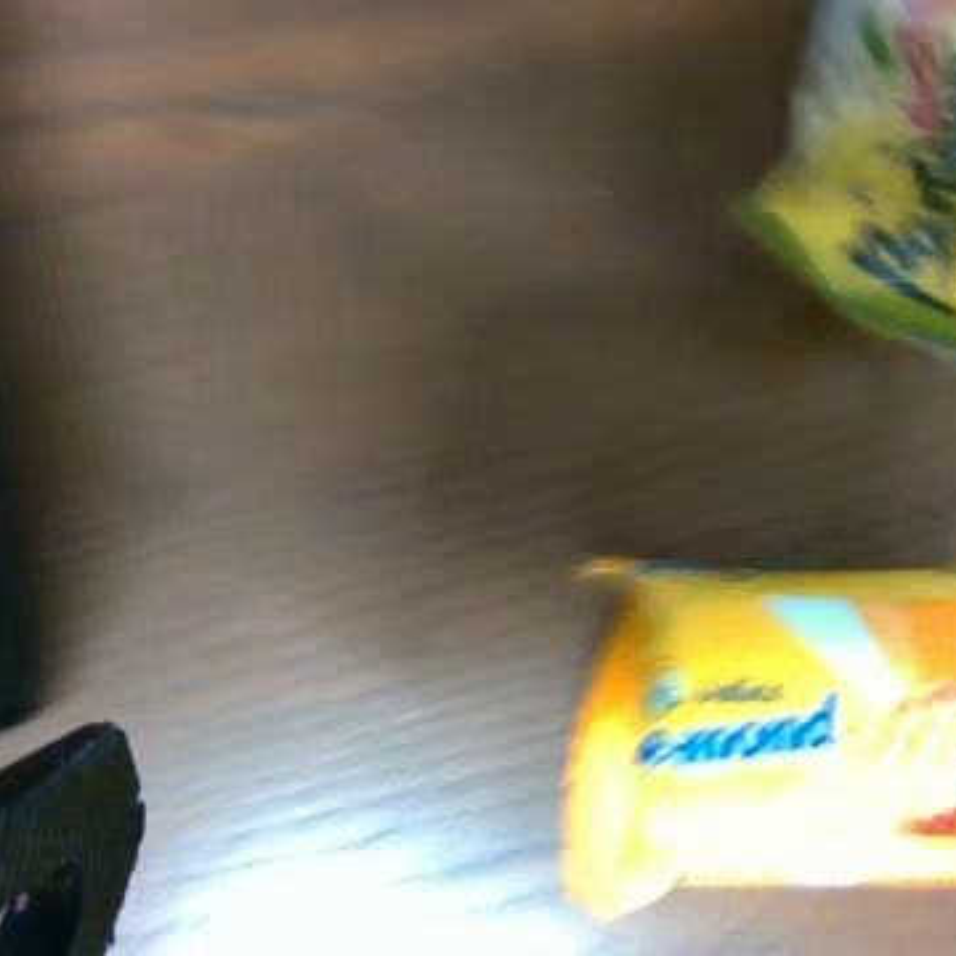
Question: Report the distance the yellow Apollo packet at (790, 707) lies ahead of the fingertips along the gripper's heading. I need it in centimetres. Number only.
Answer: 4.2

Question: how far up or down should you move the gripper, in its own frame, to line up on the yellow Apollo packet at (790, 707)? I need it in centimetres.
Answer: 2.3 down

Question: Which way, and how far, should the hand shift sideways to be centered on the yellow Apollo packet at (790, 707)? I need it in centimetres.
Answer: 4.1 right

